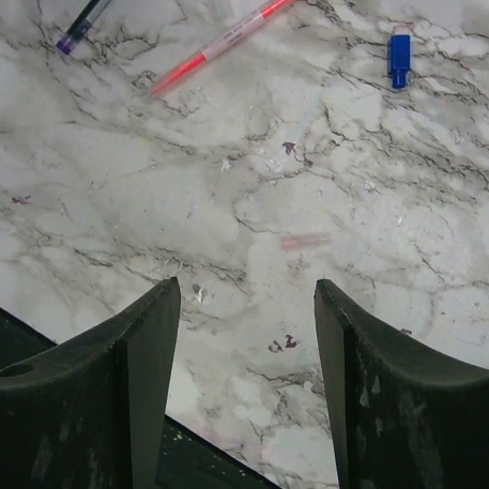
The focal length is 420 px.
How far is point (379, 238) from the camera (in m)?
0.291
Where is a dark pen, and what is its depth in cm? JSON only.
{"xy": [79, 31], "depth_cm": 29.7}
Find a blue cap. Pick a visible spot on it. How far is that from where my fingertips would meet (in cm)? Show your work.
Where the fingertips would meet: pixel (245, 290), depth ≈ 14.9 cm
Blue cap: pixel (400, 42), depth ≈ 27.7 cm
Forward = object depth − fingertip depth = 27.7 − 14.9 = 12.8 cm
Right of the fingertips ≈ 9.8 cm
Down from the fingertips ≈ -14.8 cm
Straight-line distance = √(forward² + right² + down²) = √(12.8² + 9.8² + (-14.8)²) = 21.9 cm
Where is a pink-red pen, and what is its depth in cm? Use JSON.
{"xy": [257, 18], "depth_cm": 28.7}
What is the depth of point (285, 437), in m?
0.296
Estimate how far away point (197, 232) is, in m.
0.298
